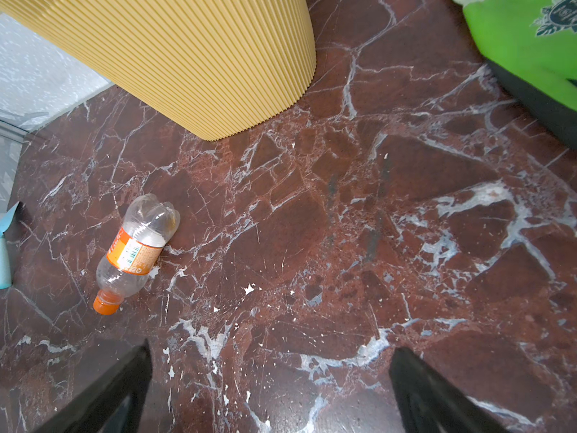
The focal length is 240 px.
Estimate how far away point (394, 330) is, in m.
0.209
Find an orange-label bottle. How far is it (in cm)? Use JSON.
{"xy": [131, 256], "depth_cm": 30.0}
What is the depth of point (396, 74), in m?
0.254
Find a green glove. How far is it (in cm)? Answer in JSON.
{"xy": [551, 47], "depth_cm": 18.8}
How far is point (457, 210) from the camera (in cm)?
20.7
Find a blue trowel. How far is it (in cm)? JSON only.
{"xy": [1, 260], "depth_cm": 51.8}
